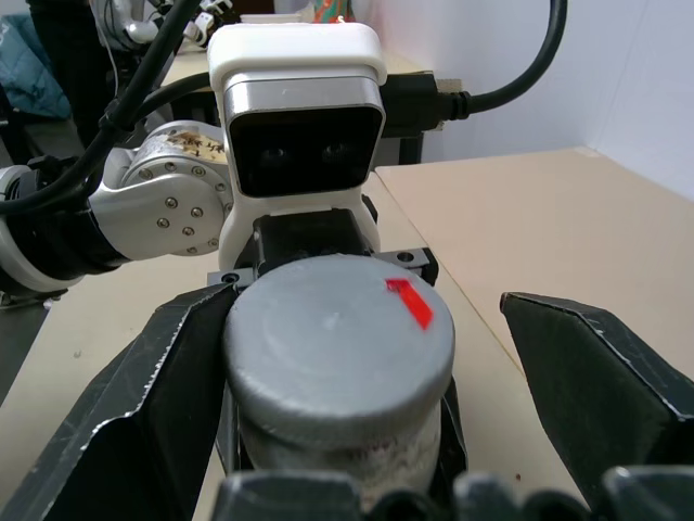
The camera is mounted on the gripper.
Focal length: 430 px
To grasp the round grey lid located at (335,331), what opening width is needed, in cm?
About 4.2 cm.

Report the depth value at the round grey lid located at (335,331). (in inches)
About 3.3 in.

